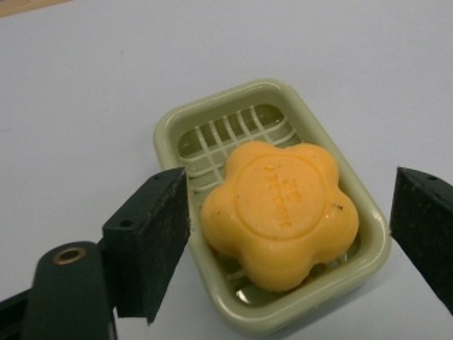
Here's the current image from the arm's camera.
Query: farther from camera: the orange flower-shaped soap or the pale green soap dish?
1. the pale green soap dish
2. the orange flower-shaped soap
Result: 1
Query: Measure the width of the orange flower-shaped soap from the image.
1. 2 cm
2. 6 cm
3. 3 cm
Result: 2
